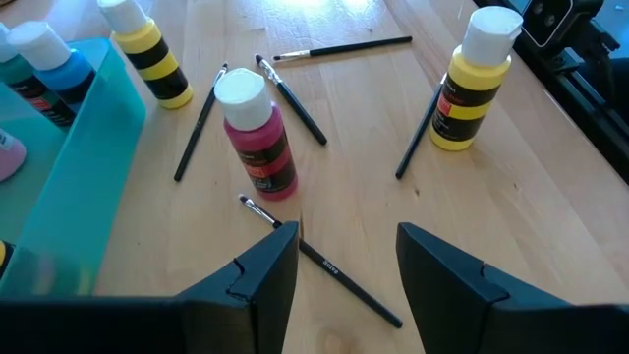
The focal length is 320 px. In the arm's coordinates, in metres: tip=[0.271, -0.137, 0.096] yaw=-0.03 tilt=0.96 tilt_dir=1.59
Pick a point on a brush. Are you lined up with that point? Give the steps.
Brush: at (324, 265)
Where the gripper would land, going straight down: (346, 308)
Offset right in the picture ≈ -0.012 m
Offset up in the picture ≈ 0.026 m
Picture right, in the arm's axes = (cos(yaw), sin(yaw)) = (cos(-0.03), sin(-0.03)) = (1.000, -0.030)
Picture up, in the arm's axes = (-sin(yaw), cos(yaw)) = (0.030, 1.000)
Move = offset right × picture right + offset up × picture up = -0.012 × (1.000, -0.030) + 0.026 × (0.030, 1.000) = (-0.011, 0.026) m
New position = tip + move = (0.271, -0.137) + (-0.011, 0.026) = (0.260, -0.111) m
Distance to move = √((-0.011)² + 0.026²) = 0.028 m
Lined up (within 0.02 m)? 0.028 ≥ 0.02, so no
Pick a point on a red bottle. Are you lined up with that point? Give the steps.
Red bottle: at (257, 138)
Where the gripper would land, going straight down: (346, 308)
Offset right in the picture ≈ -0.045 m
Offset up in the picture ≈ 0.074 m
Picture right, in the arm's axes = (cos(yaw), sin(yaw)) = (cos(-0.03), sin(-0.03)) = (1.000, -0.030)
Picture up, in the arm's axes = (-sin(yaw), cos(yaw)) = (0.030, 1.000)
Move = offset right × picture right + offset up × picture up = -0.045 × (1.000, -0.030) + 0.074 × (0.030, 1.000) = (-0.043, 0.075) m
New position = tip + move = (0.271, -0.137) + (-0.043, 0.075) = (0.228, -0.062) m
Distance to move = √((-0.043)² + 0.075²) = 0.086 m
Lined up (within 0.02 m)? 0.086 ≥ 0.02, so no
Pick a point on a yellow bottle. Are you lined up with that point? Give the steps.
Yellow bottle: at (472, 80)
Where the gripper would land, going straight down: (346, 308)
Offset right in the picture ≈ 0.083 m
Offset up in the picture ≈ 0.112 m
Picture right, in the arm's axes = (cos(yaw), sin(yaw)) = (cos(-0.03), sin(-0.03)) = (1.000, -0.030)
Picture up, in the arm's axes = (-sin(yaw), cos(yaw)) = (0.030, 1.000)
Move = offset right × picture right + offset up × picture up = 0.083 × (1.000, -0.030) + 0.112 × (0.030, 1.000) = (0.086, 0.110) m
New position = tip + move = (0.271, -0.137) + (0.086, 0.110) = (0.357, -0.027) m
Distance to move = √(0.086² + 0.110²) = 0.140 m
Lined up (within 0.02 m)? 0.140 ≥ 0.02, so no
